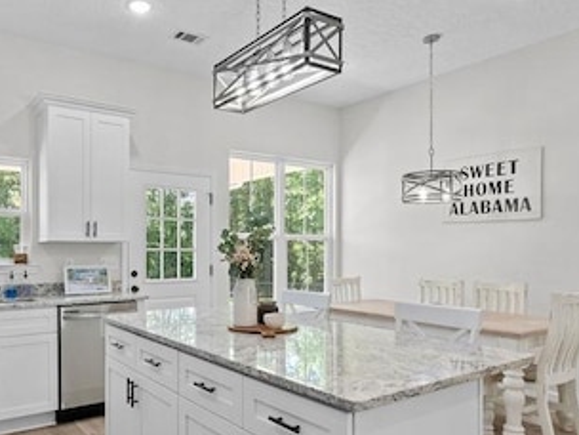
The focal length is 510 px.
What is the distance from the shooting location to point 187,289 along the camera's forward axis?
4.91m

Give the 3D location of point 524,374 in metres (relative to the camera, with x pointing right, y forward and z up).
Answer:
(1.55, 3.56, -1.07)

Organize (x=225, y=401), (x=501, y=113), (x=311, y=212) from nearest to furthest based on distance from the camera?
(x=225, y=401), (x=501, y=113), (x=311, y=212)

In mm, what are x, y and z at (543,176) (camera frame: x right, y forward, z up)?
(2097, 4622, 319)

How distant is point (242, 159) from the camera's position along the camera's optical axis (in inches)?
219

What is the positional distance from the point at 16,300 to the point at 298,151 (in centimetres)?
352

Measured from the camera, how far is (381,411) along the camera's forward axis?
4.62 feet

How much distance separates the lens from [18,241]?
13.0 ft

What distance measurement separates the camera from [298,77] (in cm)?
207

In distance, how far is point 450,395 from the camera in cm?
163

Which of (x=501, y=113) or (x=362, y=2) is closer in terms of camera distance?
(x=362, y=2)

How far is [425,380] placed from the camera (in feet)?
5.01

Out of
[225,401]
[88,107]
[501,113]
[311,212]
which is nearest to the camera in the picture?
[225,401]

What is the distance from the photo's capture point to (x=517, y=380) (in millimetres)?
3279

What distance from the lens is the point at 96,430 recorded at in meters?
3.42

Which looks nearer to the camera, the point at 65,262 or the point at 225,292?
the point at 65,262

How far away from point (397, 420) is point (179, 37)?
145 inches

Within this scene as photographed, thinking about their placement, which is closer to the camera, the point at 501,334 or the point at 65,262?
the point at 501,334

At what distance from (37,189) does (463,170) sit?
3.87 meters

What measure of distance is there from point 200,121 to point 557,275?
350 centimetres

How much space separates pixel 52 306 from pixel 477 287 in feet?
11.2

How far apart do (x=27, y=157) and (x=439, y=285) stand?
3703 millimetres

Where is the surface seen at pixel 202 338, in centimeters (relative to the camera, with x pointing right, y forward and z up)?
(-39, 214, -53)
